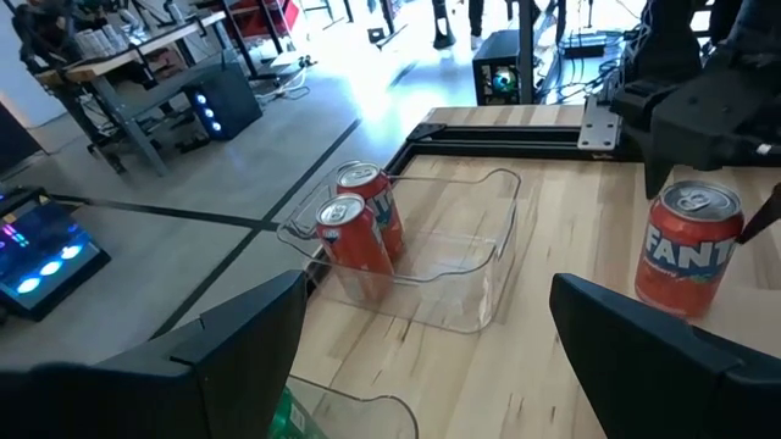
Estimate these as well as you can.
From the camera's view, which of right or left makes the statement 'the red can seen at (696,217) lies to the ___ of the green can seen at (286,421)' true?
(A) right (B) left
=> (A)
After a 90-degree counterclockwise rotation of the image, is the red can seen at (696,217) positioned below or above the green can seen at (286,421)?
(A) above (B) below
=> (A)
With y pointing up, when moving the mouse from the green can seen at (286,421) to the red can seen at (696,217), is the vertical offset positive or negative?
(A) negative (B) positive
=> (B)
